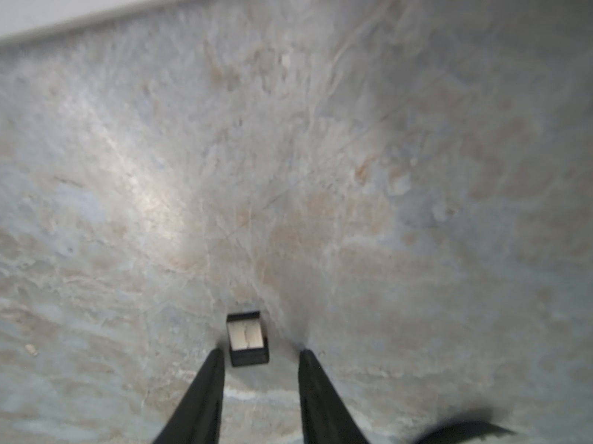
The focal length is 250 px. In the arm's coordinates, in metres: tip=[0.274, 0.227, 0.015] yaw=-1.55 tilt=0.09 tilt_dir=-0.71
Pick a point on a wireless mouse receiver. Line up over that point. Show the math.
Wireless mouse receiver: at (247, 339)
Spot straight below the gripper: (265, 364)
Offset right in the picture: about -0.007 m
Offset up in the picture: about 0.011 m
Picture right, in the arm's axes = (cos(yaw), sin(yaw)) = (cos(-1.55), sin(-1.55)) = (0.021, -1.000)
Picture up, in the arm's axes = (-sin(yaw), cos(yaw)) = (1.000, 0.021)
Move = offset right * picture right + offset up * picture up = -0.007 * (0.021, -1.000) + 0.011 * (1.000, 0.021) = (0.011, 0.007) m
Target = tip + move = (0.274, 0.227) + (0.011, 0.007) = (0.285, 0.234) m
Distance to move = sqrt(0.011^2 + 0.007^2) = 0.013 m
Lined up to begin with (within 0.02 m)? 0.013 < 0.02, so yes
